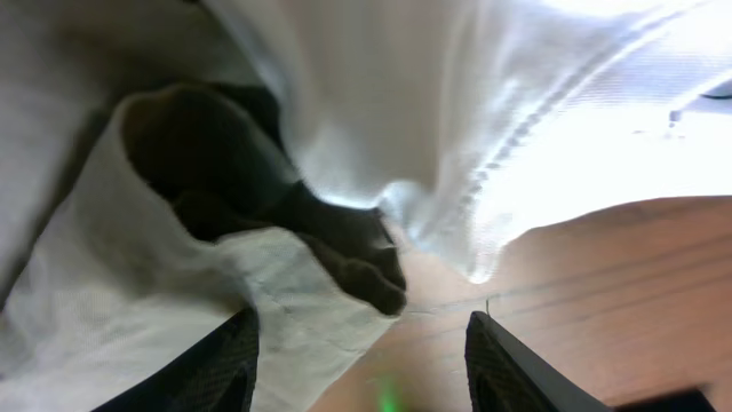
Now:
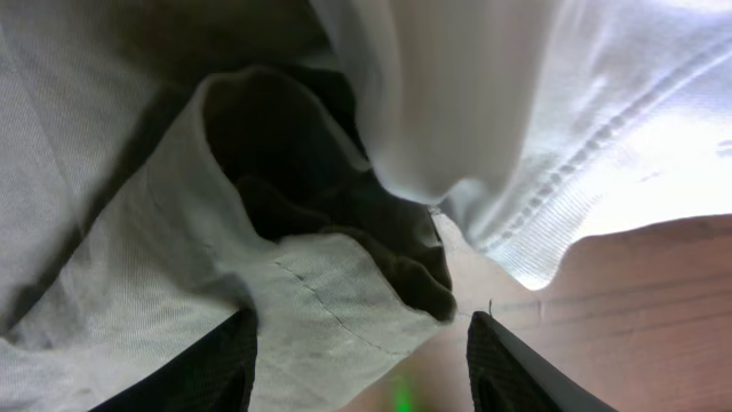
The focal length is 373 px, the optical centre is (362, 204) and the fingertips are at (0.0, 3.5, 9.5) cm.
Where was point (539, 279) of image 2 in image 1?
[481, 273]
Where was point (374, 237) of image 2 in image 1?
[323, 241]
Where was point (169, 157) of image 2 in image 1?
[94, 178]
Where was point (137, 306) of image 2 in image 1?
[86, 327]
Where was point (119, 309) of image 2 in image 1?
[67, 333]
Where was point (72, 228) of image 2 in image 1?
[16, 254]
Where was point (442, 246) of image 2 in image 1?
[394, 248]
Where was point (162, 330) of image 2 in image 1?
[116, 349]
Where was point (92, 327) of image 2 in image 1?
[41, 355]
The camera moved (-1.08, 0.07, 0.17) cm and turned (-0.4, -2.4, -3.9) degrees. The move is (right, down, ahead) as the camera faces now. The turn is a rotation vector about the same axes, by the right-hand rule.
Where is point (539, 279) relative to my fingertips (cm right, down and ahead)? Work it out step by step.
Same point in image 1: (481, 273)
Lens distortion: small
Corrected for the turn = (481, 273) rotated by (0.4, 2.4, 3.9) degrees = (493, 280)
Parallax in x = 493 - 539 = -46 px
Pixels from centre = 493 - 362 = 131 px
Depth = (focal length * move right - pixels from centre * move ahead) / parallax = (373 * (-1.08) - 131 * 0.17) / (-46) = (-402.84 - 22.27) / (-46) = -425.11 / (-46) = 9.2 cm
Right of the camera = (x - centre x) * depth / focal length = (539 - 362) * 9.2 / 373 = 4.4 cm
Down from the camera = (y - centre y) * depth / focal length = (279 - 204) * 9.2 / 373 = 1.8 cm
Offset = (right, down, depth) - fingertips = (4.4, 1.8, 9.2) - (0.0, 3.5, 9.5) = (4.4, -1.7, -0.3) cm
Is that point where the fingertips would close? maybe
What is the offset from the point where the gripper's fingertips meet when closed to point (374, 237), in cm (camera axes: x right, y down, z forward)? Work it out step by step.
Same point in image 1: (323, 241)
Lens distortion: small
Corrected for the turn = (323, 241) rotated by (0.4, 2.4, 3.9) degrees = (336, 236)
Parallax in x = 336 - 374 = -38 px
Pixels from centre = 336 - 362 = -26 px
Depth = (focal length * move right - pixels from centre * move ahead) / parallax = (373 * (-1.08) - (-26) * 0.17) / (-38) = (-402.84 - (-4.42)) / (-38) = -398.42 / (-38) = 10.5 cm
Right of the camera = (x - centre x) * depth / focal length = (374 - 362) * 10.5 / 373 = 0.3 cm
Down from the camera = (y - centre y) * depth / focal length = (237 - 204) * 10.5 / 373 = 0.9 cm
Offset = (right, down, depth) - fingertips = (0.3, 0.9, 10.5) - (0.0, 3.5, 9.5) = (0.3, -2.6, 1.0) cm
Is that point where the fingertips would close? no
